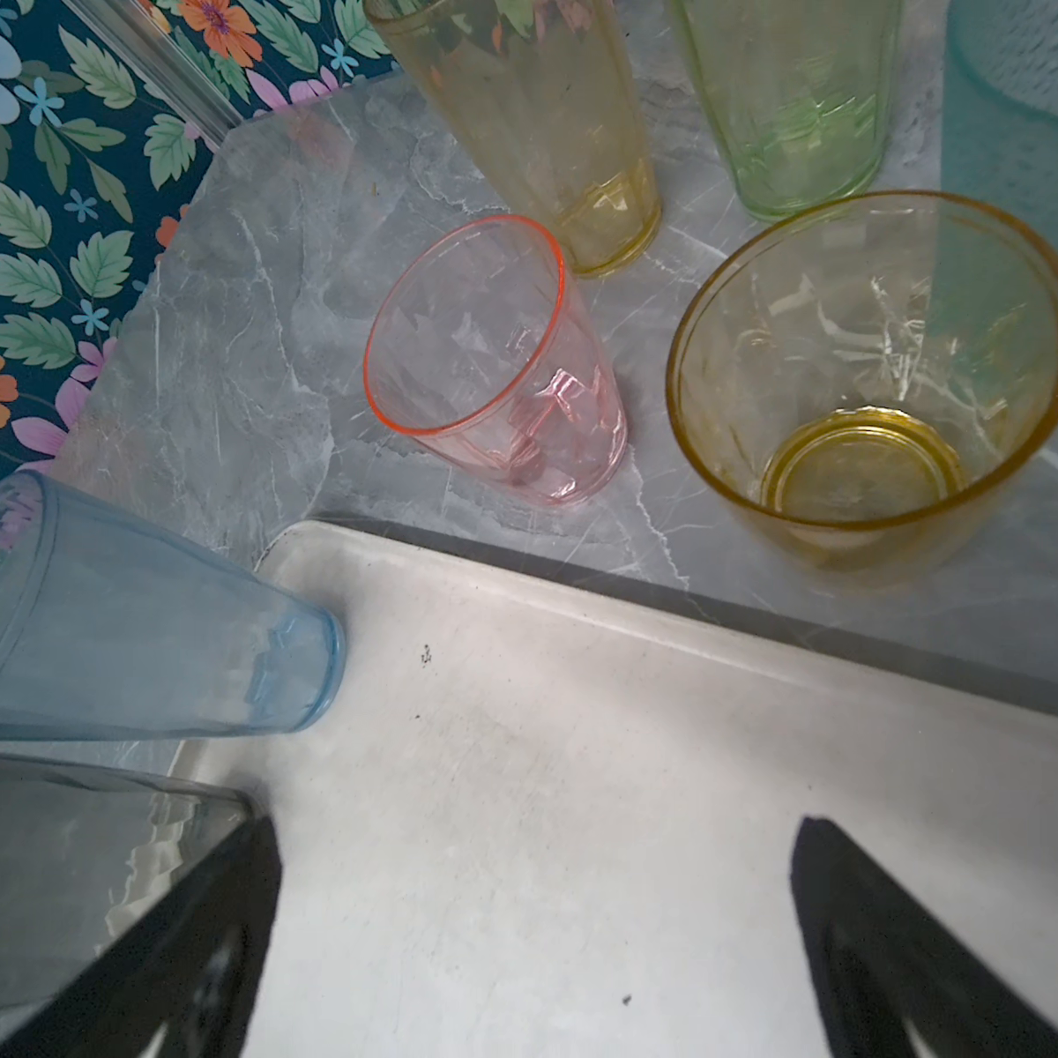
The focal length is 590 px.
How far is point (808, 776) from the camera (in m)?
0.185
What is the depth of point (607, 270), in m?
0.303
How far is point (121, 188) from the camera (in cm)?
63.9
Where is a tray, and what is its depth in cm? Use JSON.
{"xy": [547, 791], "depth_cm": 22.3}
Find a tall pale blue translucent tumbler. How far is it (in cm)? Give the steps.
Pixel: (82, 626)
Endpoints: (117, 738), (119, 509)
Size in the image = √((119 - 117)² + (738 - 509)²) = 229 px
Real size ≈ 7.9 cm
Depth = focal length · real size / size in the image = 590 · 7.9 / 229 = 20.4 cm
